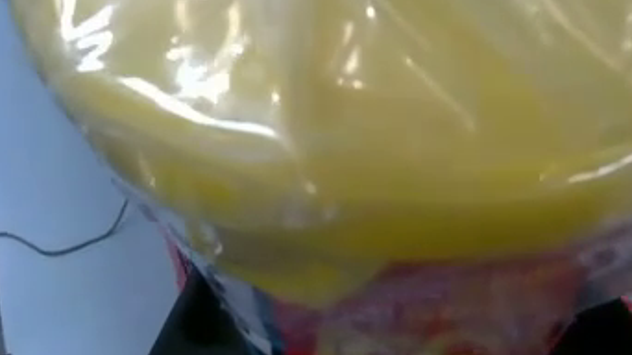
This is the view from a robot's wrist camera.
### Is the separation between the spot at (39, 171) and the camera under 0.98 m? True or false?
false

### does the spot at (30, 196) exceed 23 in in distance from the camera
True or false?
true

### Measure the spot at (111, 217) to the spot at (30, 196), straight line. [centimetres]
It's about 21.5 cm.

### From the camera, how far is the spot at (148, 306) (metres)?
Maybe 1.244 m.

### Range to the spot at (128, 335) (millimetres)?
I'd estimate 1207 mm.

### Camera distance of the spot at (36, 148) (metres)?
Approximately 1.520 m.

